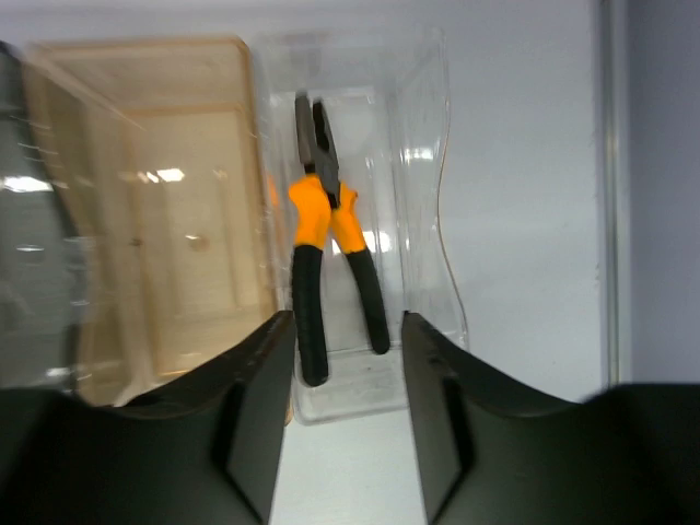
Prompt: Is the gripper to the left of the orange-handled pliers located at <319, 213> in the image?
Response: no

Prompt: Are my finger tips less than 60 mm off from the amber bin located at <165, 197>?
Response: no

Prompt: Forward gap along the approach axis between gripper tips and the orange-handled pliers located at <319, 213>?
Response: The orange-handled pliers located at <319, 213> lie ahead of the gripper tips, along the gripper axis, by 57 mm.

